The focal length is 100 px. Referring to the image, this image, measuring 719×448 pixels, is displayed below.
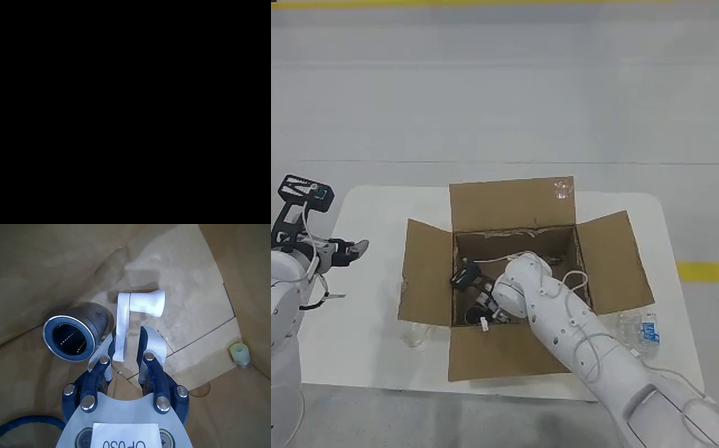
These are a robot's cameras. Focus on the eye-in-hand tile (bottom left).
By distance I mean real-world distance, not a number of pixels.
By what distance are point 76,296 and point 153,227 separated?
12.7 cm

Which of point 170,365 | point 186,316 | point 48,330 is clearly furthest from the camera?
point 170,365

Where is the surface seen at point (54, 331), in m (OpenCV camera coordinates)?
(-0.072, -0.003, 0.100)

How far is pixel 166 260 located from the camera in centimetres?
12.2

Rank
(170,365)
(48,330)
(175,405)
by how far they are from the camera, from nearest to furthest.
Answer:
(175,405) < (48,330) < (170,365)

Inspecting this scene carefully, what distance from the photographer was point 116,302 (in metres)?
0.145

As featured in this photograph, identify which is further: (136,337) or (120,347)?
(136,337)

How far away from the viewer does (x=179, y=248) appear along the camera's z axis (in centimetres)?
11.5

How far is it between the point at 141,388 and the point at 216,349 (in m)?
0.169

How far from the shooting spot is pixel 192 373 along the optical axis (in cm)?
19.9

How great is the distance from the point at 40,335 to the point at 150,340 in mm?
124

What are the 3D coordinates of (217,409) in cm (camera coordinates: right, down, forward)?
(16.4, 13.3, 16.5)

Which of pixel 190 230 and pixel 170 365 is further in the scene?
pixel 170 365

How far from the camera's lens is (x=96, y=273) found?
0.424 feet

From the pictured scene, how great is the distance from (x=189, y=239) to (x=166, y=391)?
0.167m

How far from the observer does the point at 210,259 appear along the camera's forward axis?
11.7 centimetres

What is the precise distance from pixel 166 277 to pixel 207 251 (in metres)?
0.061

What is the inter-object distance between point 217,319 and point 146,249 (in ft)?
0.484

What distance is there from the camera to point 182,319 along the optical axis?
6.02 inches

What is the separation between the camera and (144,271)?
12.7cm

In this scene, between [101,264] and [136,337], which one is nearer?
[101,264]

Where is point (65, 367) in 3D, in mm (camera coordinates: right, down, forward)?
(-77, 41, 127)

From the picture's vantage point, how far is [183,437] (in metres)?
0.046
